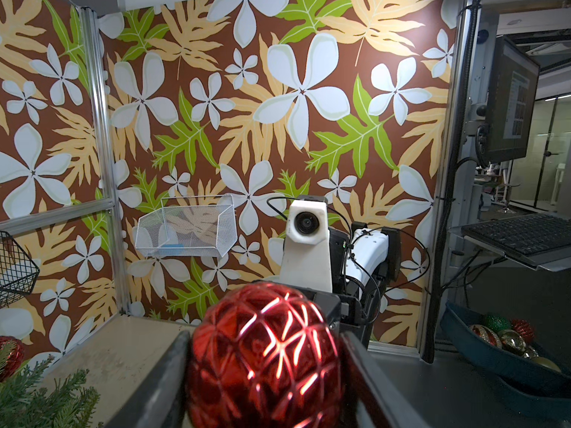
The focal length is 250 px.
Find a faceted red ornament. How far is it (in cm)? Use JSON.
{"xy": [264, 381], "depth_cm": 6.6}
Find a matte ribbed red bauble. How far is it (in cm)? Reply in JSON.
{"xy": [520, 325], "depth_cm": 64.3}
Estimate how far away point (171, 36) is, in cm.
72.8
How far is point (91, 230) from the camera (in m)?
0.82
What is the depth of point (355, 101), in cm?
65.0
